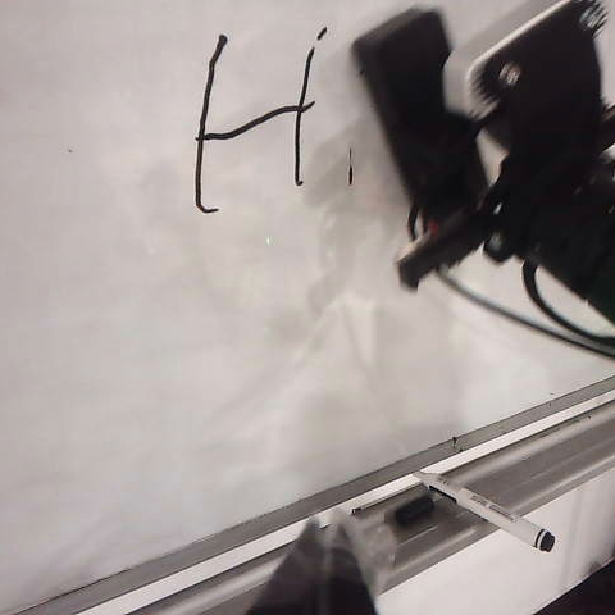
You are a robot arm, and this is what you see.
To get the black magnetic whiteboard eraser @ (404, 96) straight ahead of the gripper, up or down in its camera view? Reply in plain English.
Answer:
Shift up, then it points at the black magnetic whiteboard eraser @ (404, 96).
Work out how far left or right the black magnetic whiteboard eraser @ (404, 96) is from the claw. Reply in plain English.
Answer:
Best guess: 0.022 m right.
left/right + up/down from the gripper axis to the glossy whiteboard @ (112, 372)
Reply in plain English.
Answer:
The alignment correction needed for the glossy whiteboard @ (112, 372) in the gripper's own frame is 0.142 m left and 0.111 m down.
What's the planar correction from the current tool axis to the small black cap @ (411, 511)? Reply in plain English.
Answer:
To line the gripper up with the small black cap @ (411, 511) in its own frame, it should move 0.035 m right and 0.304 m down.
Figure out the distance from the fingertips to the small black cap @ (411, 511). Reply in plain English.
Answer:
I'd put it at 0.414 m.
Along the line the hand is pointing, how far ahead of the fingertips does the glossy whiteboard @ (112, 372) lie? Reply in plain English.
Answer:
Looks like 0.204 m.
